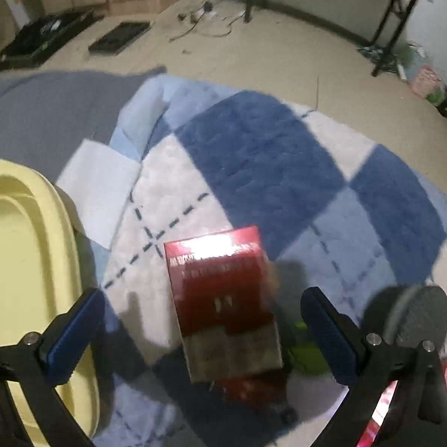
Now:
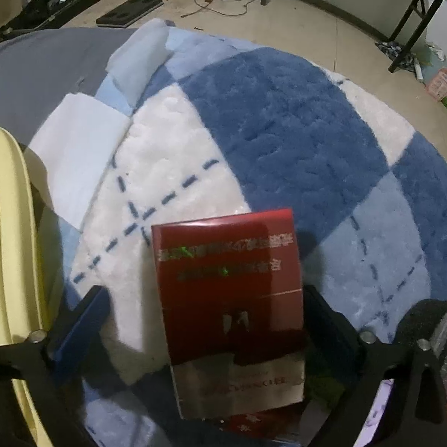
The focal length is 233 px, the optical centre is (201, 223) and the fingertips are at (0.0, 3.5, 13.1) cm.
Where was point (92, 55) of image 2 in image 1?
[99, 103]
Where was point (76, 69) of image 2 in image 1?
[87, 115]
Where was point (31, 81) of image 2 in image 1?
[47, 124]
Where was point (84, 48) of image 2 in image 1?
[91, 95]
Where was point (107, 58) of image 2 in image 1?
[117, 113]
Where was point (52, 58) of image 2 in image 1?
[64, 103]
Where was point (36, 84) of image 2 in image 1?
[53, 127]
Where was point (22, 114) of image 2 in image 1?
[43, 154]
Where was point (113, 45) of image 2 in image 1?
[118, 94]
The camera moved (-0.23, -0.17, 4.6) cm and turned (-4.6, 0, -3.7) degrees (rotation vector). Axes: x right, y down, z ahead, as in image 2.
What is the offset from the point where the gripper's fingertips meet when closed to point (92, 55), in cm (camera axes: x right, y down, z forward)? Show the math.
Match in image 1: (99, 103)
Lens distortion: too large to triangulate
Depth ≈ 14.6 cm
Right of the camera ≈ -9.5 cm
Down from the camera ≈ -14.7 cm
From the fingertips = (right, down, depth) − fingertips = (-9.5, -14.7, 14.6) − (0.0, 3.5, 13.1) = (-9.5, -18.2, 1.5) cm
Would the fingertips close on that exact spot? no
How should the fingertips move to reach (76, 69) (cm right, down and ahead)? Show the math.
Match in image 1: (87, 115)
Lens distortion: too large to triangulate
Depth ≈ 14.4 cm
Right of the camera ≈ -10.7 cm
Down from the camera ≈ -13.2 cm
From the fingertips = (right, down, depth) − fingertips = (-10.7, -13.2, 14.4) − (0.0, 3.5, 13.1) = (-10.7, -16.7, 1.3) cm
Would the fingertips close on that exact spot? no
